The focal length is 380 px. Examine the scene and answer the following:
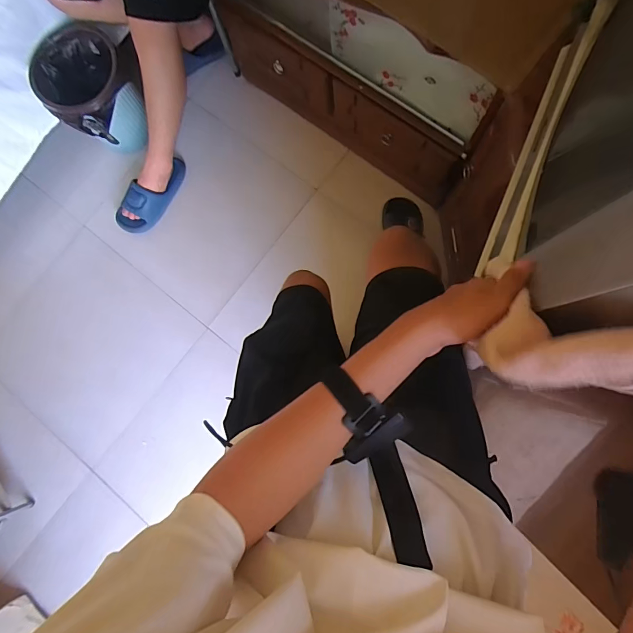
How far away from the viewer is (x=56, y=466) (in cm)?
137.6

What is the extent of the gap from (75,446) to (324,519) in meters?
1.434

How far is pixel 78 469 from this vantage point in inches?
53.51

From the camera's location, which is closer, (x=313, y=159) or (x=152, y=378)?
(x=152, y=378)

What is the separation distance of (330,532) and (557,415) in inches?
15.11

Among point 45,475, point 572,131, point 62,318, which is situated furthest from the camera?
point 62,318

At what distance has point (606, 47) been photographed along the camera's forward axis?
1.459 ft

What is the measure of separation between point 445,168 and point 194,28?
967 millimetres

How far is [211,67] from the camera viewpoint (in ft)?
4.450

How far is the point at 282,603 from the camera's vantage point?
0.256 m

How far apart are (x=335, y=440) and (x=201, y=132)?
143.8 centimetres

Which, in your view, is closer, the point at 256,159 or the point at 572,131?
the point at 572,131

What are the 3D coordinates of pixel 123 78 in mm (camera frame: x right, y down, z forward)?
(-580, -714, 1139)

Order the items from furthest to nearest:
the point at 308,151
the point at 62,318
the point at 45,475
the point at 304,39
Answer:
the point at 308,151, the point at 62,318, the point at 45,475, the point at 304,39

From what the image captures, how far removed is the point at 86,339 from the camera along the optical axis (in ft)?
5.076

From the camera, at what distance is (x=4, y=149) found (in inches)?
50.52

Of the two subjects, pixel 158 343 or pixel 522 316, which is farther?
pixel 158 343

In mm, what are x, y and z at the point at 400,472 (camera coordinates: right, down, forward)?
(86, 160, 389)

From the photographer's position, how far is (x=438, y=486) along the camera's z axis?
1.275 ft

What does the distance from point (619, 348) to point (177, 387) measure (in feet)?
4.263

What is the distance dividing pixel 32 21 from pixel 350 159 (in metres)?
1.019

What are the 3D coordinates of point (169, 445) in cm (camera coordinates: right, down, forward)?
(-49.8, 43.6, 128.4)

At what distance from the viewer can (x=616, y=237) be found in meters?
0.243
